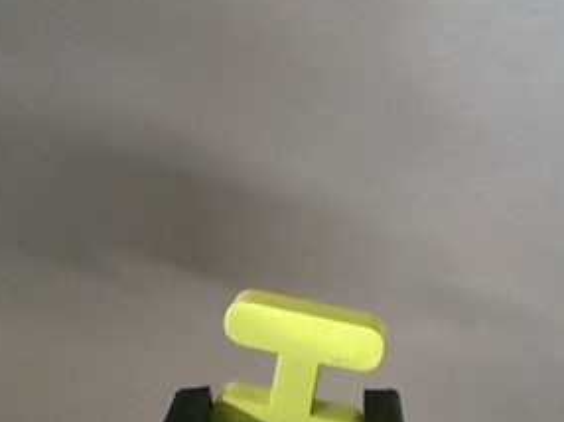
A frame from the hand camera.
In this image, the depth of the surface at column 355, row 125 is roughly 9.0 inches.
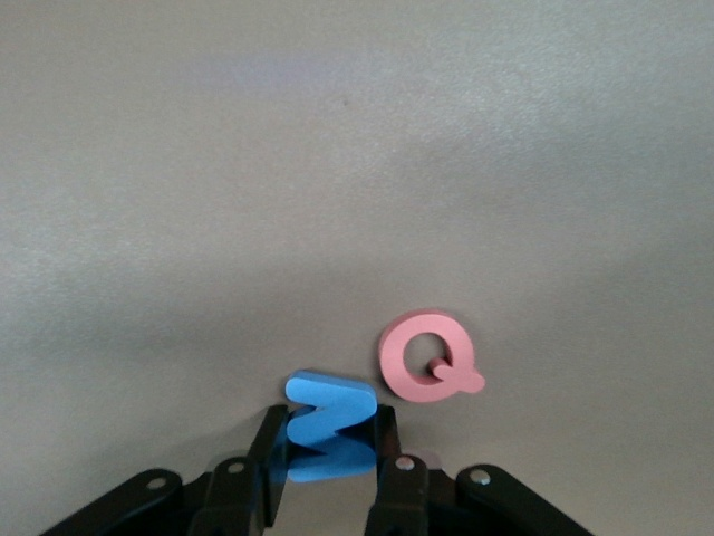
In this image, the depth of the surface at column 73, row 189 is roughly 5.6 inches.
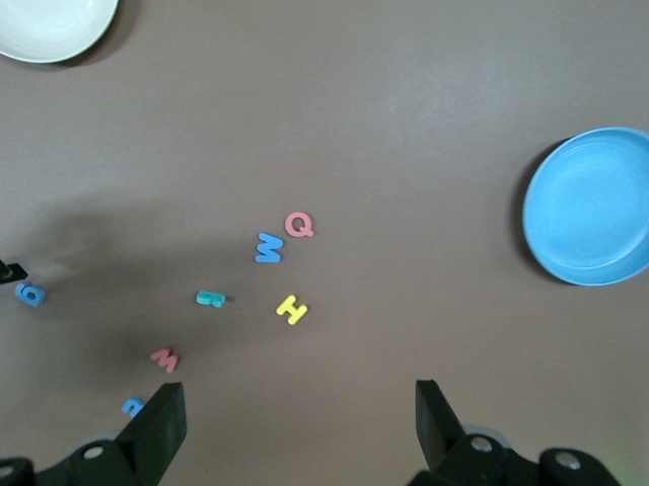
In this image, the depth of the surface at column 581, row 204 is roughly 19.7 inches.
